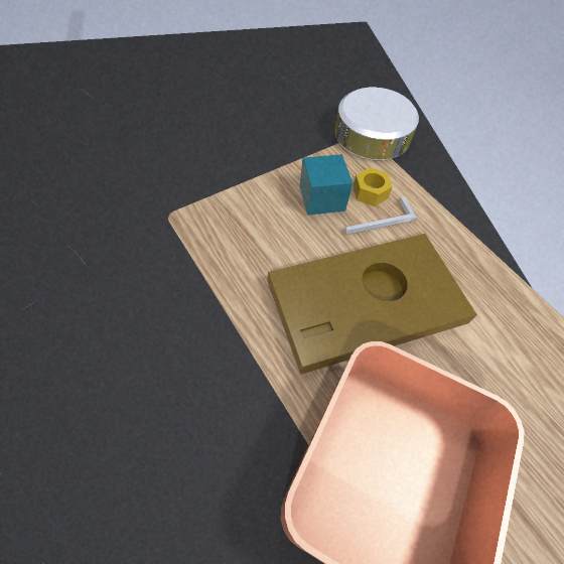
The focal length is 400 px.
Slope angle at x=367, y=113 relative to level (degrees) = 0
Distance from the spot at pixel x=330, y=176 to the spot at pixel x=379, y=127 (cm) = 9.3
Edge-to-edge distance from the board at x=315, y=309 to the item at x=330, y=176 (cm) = 5.5
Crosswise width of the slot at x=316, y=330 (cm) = 0.8
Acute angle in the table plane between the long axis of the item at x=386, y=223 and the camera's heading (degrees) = 70
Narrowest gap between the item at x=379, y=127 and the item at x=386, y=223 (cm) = 5.6
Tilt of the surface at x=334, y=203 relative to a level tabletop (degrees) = 90
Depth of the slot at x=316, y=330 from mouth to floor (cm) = 0.3
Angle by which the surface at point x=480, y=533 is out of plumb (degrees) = 0
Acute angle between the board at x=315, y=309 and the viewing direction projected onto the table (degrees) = 68
